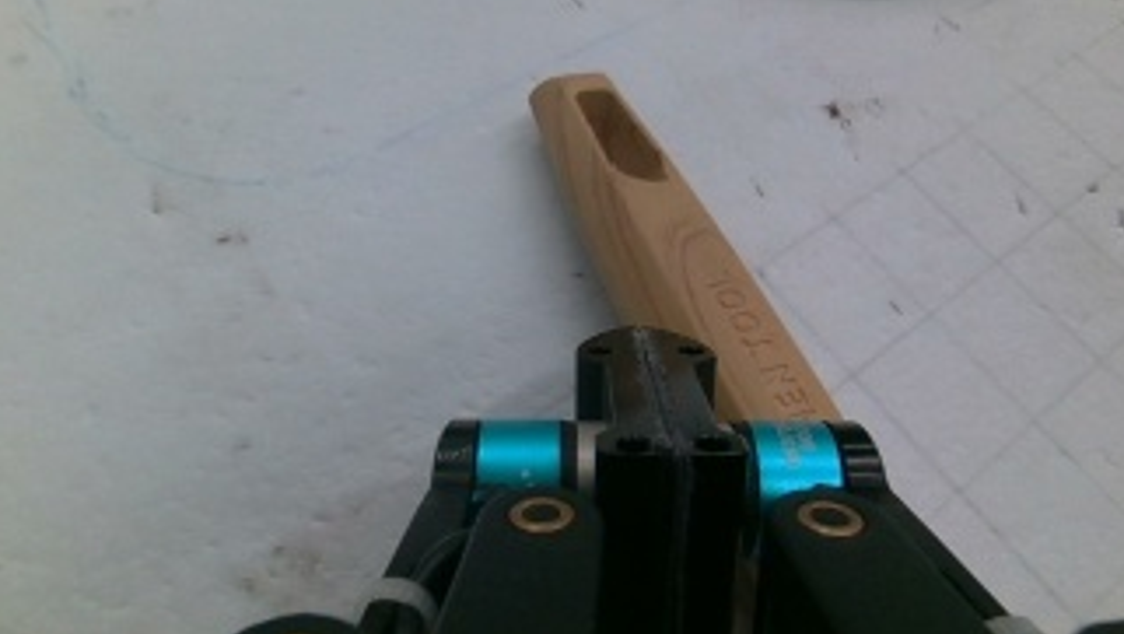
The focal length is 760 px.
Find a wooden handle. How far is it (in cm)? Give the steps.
Location: (681, 281)
Opposite edges: (614, 302), (715, 232)
Size in pixels = √((715 − 614)² + (302 − 232)²) = 123 px
True size ≈ 1.8 cm
Depth = focal length × true size / size in pixels = 760 × 1.8 / 123 = 11.1 cm
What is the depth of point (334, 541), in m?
0.11
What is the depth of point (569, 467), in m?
0.07
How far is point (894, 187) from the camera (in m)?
0.14
